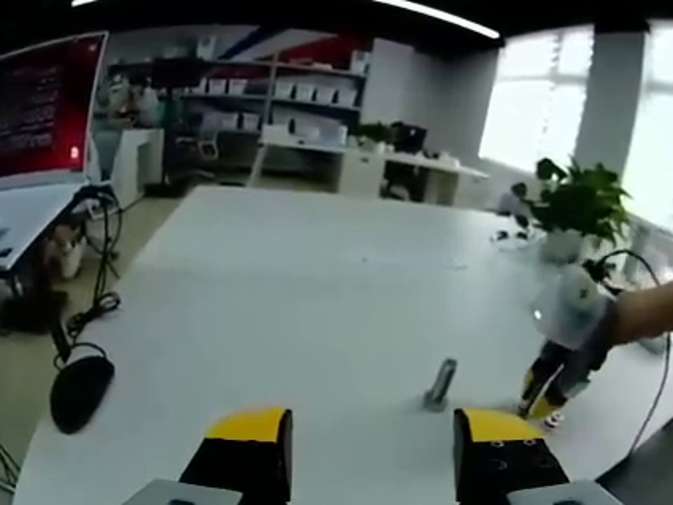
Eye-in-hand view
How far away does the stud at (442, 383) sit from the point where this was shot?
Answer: about 13.8in
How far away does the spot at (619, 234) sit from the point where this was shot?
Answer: about 34.0in
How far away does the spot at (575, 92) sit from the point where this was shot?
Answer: about 96.8in
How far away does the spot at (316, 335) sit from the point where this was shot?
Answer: about 18.6in
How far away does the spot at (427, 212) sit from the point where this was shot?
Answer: about 49.3in
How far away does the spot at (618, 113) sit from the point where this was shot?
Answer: about 76.2in
